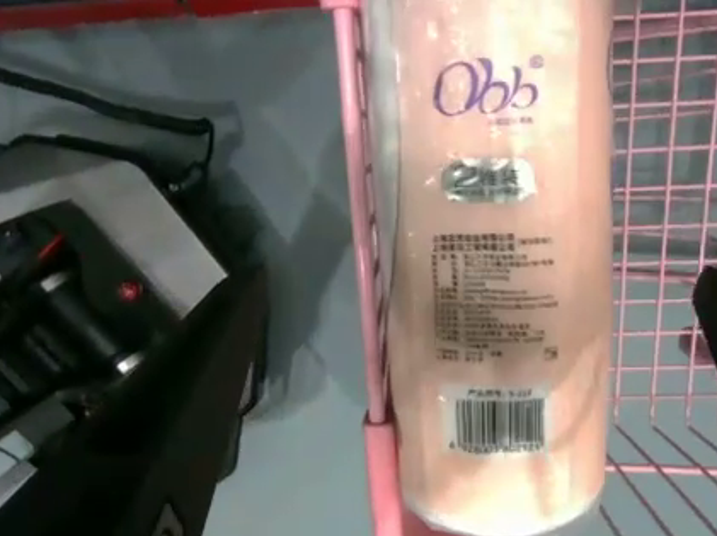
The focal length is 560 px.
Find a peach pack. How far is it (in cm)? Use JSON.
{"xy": [486, 205], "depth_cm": 17.3}
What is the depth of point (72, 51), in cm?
83.6
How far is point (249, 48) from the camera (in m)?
0.831
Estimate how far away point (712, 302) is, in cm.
12.2
